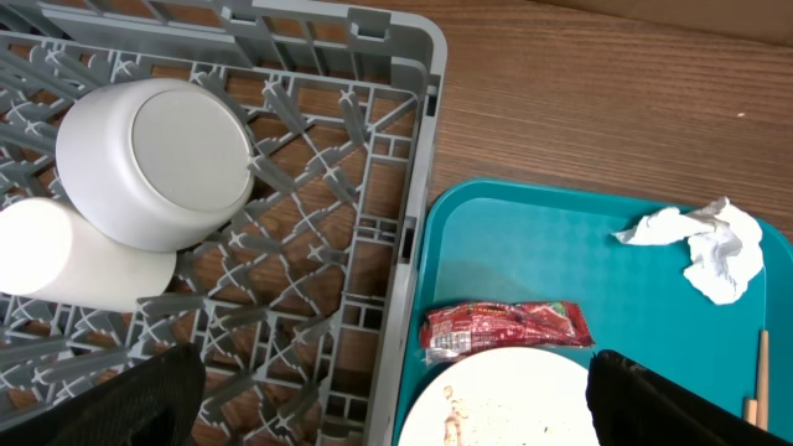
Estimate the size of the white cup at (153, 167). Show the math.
Actual size ~ 10.8 cm
Edge pixels: (150, 79), (157, 250)
Apparent size = sqrt((157 - 150)**2 + (250 - 79)**2) = 171 px
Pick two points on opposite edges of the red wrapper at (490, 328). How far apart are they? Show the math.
Actual size ~ 13.3 cm
Edge pixels: (421, 335), (582, 319)
Apparent size = sqrt((582 - 421)**2 + (335 - 319)**2) = 162 px
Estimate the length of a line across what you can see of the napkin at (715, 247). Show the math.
Actual size ~ 9.3 cm
Edge pixels: (660, 211), (756, 274)
Apparent size = sqrt((756 - 660)**2 + (274 - 211)**2) = 115 px
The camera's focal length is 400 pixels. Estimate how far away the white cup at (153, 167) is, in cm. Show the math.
Distance = focal length * actual size / apparent size = 400 * 10.8 / 171 = 25.3 cm
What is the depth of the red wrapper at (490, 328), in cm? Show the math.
Distance = focal length * actual size / apparent size = 400 * 13.3 / 162 = 32.8 cm
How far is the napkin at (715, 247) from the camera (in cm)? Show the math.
Distance = focal length * actual size / apparent size = 400 * 9.3 / 115 = 32.3 cm
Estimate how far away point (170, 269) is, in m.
0.297
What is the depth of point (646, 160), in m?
0.355
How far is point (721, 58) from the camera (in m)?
0.366
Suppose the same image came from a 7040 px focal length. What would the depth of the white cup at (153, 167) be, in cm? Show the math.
Distance = focal length * actual size / apparent size = 7040 * 10.8 / 171 = 444.6 cm
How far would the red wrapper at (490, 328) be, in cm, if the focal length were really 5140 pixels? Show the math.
Distance = focal length * actual size / apparent size = 5140 * 13.3 / 162 = 422.0 cm
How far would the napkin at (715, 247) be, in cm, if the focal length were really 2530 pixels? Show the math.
Distance = focal length * actual size / apparent size = 2530 * 9.3 / 115 = 204.6 cm
